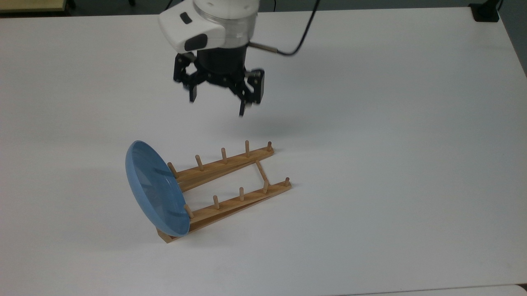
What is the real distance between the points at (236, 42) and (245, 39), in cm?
1.5
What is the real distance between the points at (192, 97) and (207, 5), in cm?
22.0
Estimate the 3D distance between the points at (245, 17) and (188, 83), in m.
0.188
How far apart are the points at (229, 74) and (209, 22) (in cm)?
12.3
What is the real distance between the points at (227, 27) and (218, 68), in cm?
7.9
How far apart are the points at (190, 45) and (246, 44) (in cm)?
10.1
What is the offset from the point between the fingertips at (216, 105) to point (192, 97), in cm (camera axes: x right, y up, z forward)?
-4.1, 1.3, -1.4
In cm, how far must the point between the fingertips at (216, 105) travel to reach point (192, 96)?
4.5
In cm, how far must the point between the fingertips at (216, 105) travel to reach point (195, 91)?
4.5
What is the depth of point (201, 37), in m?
0.473
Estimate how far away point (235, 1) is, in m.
0.450
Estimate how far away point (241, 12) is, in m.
0.466
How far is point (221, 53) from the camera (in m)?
0.520
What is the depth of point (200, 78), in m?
0.596
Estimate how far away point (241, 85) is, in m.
0.613
